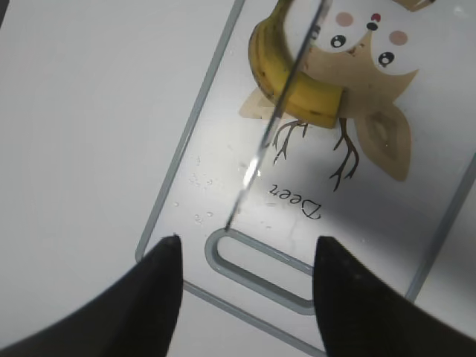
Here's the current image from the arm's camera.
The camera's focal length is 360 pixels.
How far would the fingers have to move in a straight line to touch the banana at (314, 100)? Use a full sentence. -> The gap from the gripper tips to the banana at (314, 100) is around 6.8 inches.
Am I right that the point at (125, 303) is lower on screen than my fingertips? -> Yes.
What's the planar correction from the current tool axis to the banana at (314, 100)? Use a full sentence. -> The in-plane displacement from the gripper axis to the banana at (314, 100) amounts to 2.0 inches to the right and 1.0 inches up.
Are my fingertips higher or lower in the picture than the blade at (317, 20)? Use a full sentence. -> In the picture, the fingertips appear lower than the blade at (317, 20).
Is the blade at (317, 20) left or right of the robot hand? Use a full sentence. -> To bring the tool in line with the blade at (317, 20), nudge it right.
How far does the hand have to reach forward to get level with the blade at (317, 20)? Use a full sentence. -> In the gripper's forward direction, the gap from the tips to the blade at (317, 20) measures 8.3 inches.
